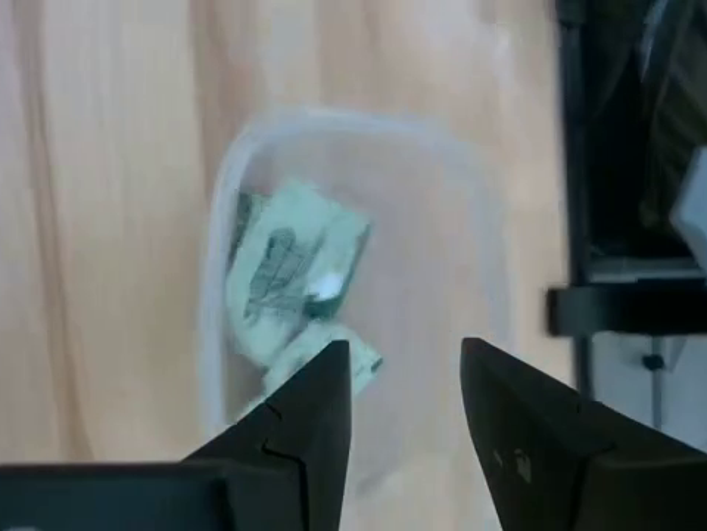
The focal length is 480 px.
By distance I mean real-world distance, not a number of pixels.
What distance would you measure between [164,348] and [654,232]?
73.0 cm

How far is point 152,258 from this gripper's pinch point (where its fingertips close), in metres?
0.089

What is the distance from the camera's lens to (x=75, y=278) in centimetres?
14.1

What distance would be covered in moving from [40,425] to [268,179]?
0.103m

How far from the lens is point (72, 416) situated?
0.140 m

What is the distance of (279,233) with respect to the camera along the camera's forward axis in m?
0.161

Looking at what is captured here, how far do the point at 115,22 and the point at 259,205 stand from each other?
0.228 ft

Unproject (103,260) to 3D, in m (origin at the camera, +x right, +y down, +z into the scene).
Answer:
(-0.076, -0.002, 0.145)

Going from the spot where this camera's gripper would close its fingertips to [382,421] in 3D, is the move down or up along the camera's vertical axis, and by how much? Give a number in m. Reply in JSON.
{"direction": "down", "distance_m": 0.044}

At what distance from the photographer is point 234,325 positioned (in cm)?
16.2

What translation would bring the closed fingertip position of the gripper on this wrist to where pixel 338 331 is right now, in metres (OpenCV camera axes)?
(-0.017, 0.004, 0.070)

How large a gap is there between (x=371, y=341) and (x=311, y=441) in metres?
0.132

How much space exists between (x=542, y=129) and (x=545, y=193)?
34mm

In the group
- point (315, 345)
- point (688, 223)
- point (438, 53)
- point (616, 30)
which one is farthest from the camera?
point (688, 223)

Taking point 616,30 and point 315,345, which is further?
point 616,30

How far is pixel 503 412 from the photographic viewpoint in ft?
0.266

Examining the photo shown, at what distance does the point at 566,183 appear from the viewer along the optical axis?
0.853 ft

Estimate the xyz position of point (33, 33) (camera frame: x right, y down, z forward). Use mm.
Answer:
(-90, -65, 135)

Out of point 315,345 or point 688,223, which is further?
point 688,223

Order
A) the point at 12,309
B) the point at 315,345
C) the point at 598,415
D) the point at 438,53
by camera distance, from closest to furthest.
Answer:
the point at 598,415 → the point at 12,309 → the point at 315,345 → the point at 438,53

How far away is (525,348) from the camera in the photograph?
24.3 centimetres

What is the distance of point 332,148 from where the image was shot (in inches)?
7.27

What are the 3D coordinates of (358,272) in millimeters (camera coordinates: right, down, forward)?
(2, 3, 190)

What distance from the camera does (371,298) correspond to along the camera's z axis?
194 millimetres

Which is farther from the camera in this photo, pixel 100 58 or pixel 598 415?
pixel 100 58

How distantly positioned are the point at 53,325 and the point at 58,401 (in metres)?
0.022

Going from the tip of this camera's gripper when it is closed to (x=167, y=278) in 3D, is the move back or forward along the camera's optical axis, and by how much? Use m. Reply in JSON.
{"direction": "forward", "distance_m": 0.045}
